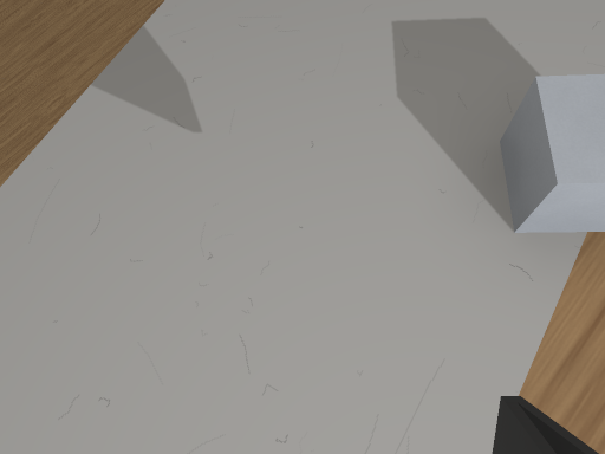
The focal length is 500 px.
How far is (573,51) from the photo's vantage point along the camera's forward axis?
23.7 cm

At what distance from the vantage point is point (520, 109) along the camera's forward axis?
7.73 inches

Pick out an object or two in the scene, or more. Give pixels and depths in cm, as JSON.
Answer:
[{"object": "block", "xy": [558, 156], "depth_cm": 16.8}]

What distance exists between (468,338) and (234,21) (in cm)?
19.0

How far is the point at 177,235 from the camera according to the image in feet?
0.702

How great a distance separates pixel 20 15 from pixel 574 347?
1.821 metres

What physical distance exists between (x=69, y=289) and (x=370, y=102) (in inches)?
6.15

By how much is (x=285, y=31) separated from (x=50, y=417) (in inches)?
7.98

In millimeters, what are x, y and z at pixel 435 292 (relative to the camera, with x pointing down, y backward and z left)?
(26, -197, -53)

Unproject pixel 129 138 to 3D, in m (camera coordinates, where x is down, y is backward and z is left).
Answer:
(-0.041, -0.235, 0.081)

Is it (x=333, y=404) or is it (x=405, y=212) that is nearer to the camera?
(x=333, y=404)

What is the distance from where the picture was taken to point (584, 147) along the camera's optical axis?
6.65 inches

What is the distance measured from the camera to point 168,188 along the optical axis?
0.732 feet

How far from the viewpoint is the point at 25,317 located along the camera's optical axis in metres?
0.205

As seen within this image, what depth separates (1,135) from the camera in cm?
138.5

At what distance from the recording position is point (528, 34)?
0.796 feet

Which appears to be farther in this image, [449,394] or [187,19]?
[187,19]
